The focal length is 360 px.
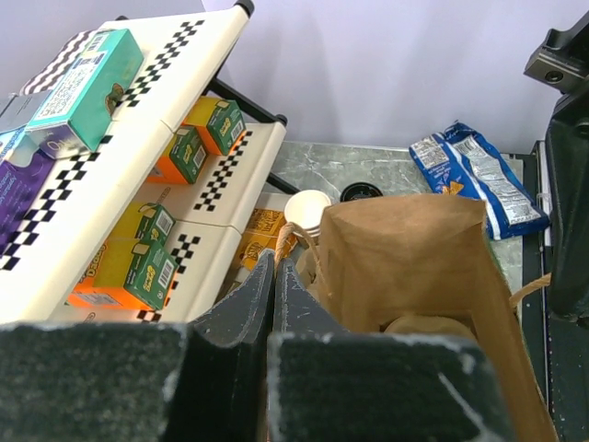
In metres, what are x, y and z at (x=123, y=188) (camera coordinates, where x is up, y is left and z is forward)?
(0.032, 0.156, 0.331)

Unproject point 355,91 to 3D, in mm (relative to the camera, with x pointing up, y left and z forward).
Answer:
(302, -143, 824)

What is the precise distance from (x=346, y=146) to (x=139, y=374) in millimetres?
911

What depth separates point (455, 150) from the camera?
753 mm

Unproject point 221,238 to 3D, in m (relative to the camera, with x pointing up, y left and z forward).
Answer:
(-0.021, 0.104, 0.523)

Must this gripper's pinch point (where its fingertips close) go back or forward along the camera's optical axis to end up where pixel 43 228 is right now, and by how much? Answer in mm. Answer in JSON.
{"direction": "forward", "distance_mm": 161}

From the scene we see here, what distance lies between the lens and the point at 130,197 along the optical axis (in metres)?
0.335

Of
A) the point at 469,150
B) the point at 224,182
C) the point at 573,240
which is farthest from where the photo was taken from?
the point at 469,150

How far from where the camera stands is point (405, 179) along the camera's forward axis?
805 millimetres

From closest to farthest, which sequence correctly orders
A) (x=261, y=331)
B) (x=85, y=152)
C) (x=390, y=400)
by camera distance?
(x=390, y=400) → (x=261, y=331) → (x=85, y=152)

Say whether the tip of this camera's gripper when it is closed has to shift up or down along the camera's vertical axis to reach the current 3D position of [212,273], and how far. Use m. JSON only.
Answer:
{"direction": "down", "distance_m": 0.051}

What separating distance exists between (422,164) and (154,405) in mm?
803

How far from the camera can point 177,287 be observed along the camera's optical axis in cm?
49.2

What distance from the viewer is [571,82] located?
13.8cm

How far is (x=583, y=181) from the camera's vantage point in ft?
0.423

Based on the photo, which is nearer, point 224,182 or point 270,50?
point 224,182

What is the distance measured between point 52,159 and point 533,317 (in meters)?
0.708

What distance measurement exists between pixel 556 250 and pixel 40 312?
0.319m

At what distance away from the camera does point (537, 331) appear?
567 mm

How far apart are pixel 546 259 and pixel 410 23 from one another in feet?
1.624

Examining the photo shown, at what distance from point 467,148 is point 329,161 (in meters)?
0.311

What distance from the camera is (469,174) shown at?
70.9 centimetres

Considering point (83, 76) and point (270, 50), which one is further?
point (270, 50)

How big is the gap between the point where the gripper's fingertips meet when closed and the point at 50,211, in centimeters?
27.8

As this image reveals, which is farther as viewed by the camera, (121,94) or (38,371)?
(121,94)

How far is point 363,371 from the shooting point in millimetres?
32

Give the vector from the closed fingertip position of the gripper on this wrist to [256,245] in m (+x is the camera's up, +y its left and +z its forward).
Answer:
(-0.025, 0.066, 0.553)
